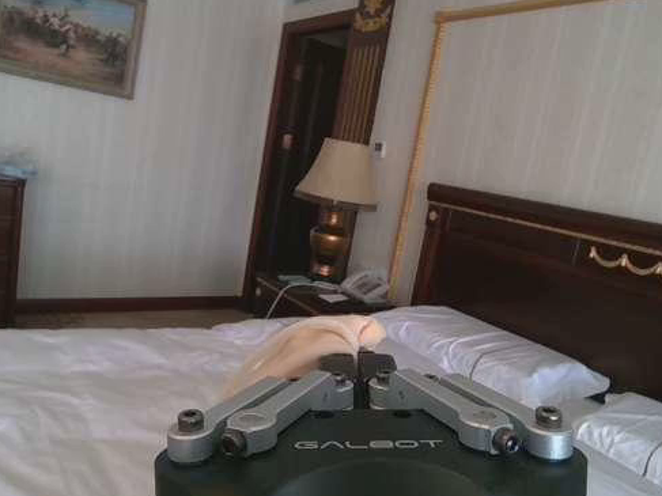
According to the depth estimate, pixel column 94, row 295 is 3.44 meters from the camera.
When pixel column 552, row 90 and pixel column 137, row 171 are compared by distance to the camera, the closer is pixel column 552, row 90.
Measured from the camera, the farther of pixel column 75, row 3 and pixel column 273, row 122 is pixel column 273, row 122.
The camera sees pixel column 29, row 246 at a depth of 3.15 meters.
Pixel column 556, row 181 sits 2.05 meters from the camera.
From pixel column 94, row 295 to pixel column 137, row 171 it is 0.85 meters.
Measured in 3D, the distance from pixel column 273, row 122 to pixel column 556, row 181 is 2.26 meters.
